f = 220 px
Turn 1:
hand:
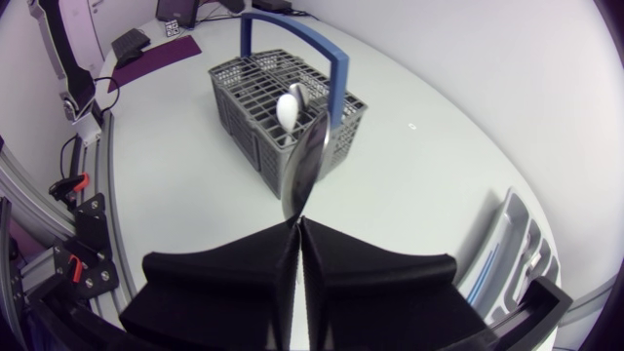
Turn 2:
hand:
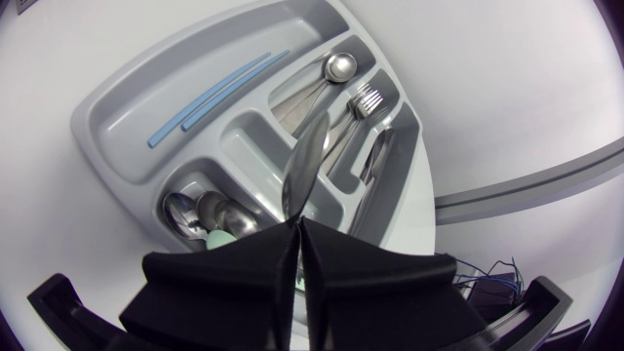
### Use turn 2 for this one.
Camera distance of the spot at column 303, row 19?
30 cm.

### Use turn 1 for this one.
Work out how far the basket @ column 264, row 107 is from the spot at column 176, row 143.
approx 22 cm

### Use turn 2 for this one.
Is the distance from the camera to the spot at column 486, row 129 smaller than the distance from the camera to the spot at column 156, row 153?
nope

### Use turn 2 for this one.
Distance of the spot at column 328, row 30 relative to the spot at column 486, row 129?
It's about 52 cm.

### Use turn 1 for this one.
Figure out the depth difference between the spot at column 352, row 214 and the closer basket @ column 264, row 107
Just about 6 cm.

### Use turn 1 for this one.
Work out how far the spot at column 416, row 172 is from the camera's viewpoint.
The camera is 38 cm from the spot at column 416, row 172.

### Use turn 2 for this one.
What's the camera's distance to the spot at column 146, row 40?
Estimated at 16 cm.

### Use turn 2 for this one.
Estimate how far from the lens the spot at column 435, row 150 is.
The depth is 62 cm.

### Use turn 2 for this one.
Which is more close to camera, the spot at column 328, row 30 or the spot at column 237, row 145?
The spot at column 237, row 145 is closest.

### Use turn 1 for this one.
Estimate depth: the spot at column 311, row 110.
Depth: 27 cm.

